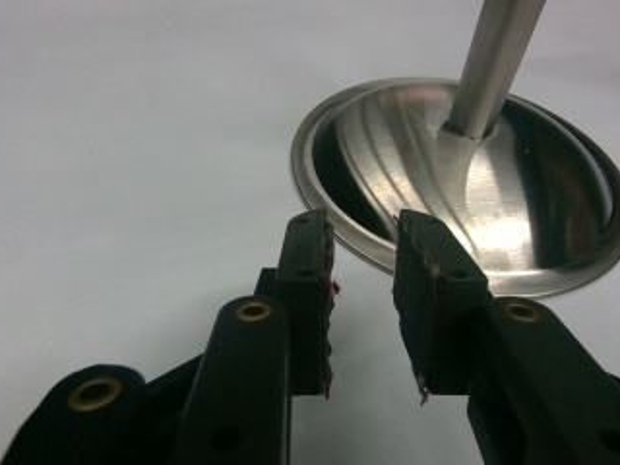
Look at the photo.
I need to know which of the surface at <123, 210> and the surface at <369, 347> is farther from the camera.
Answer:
The surface at <123, 210>
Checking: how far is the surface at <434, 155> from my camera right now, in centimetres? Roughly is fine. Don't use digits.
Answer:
Eighteen centimetres
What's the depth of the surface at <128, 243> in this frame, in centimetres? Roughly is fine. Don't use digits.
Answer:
Fifteen centimetres
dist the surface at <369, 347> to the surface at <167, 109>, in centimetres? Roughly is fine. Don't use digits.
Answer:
Sixteen centimetres
